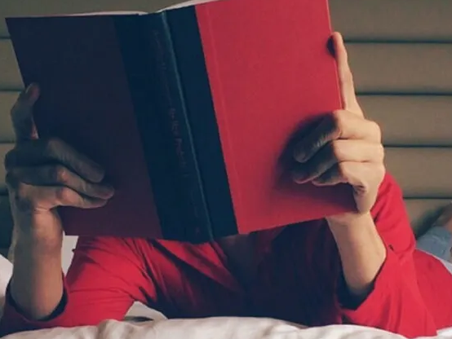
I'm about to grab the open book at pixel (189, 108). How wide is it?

33.0 centimeters

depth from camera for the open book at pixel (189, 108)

146.2 centimeters

